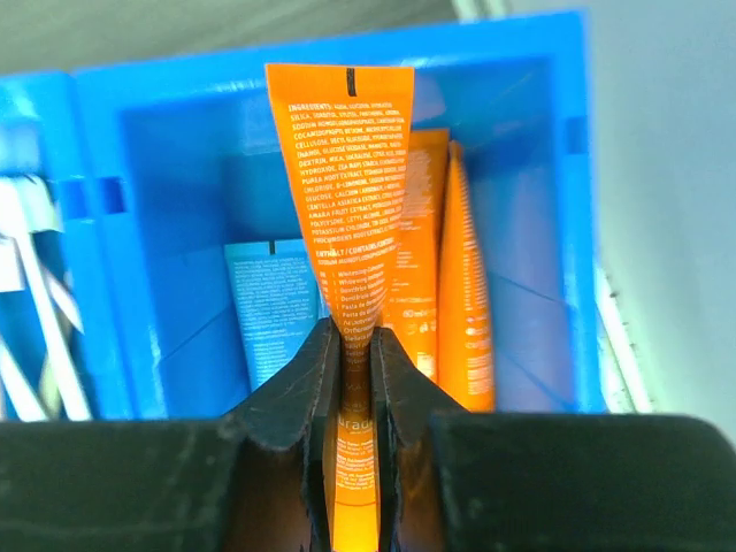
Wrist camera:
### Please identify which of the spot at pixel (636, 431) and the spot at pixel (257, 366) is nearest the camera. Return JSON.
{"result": "spot at pixel (636, 431)"}

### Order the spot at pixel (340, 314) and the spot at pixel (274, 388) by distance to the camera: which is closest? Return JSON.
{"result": "spot at pixel (274, 388)"}

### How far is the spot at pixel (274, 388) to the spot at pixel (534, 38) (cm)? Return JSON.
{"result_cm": 13}

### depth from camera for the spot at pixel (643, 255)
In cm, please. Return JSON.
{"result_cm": 26}

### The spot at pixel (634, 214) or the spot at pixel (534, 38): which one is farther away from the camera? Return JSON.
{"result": "spot at pixel (634, 214)"}

